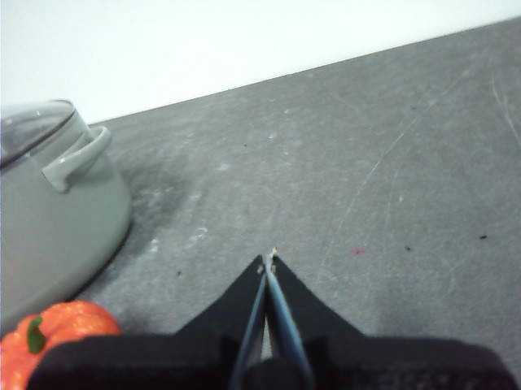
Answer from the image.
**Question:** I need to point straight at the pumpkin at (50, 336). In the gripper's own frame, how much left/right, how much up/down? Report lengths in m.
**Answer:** left 0.138 m; down 0.097 m

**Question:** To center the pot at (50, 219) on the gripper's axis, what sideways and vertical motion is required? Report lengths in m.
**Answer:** left 0.174 m; down 0.054 m

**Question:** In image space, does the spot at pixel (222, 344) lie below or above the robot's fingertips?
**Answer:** below

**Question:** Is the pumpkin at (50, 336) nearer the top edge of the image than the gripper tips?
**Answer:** no

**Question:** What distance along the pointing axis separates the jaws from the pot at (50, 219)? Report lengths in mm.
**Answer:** about 154 mm

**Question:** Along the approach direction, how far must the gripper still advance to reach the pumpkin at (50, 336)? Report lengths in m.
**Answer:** about 0.070 m

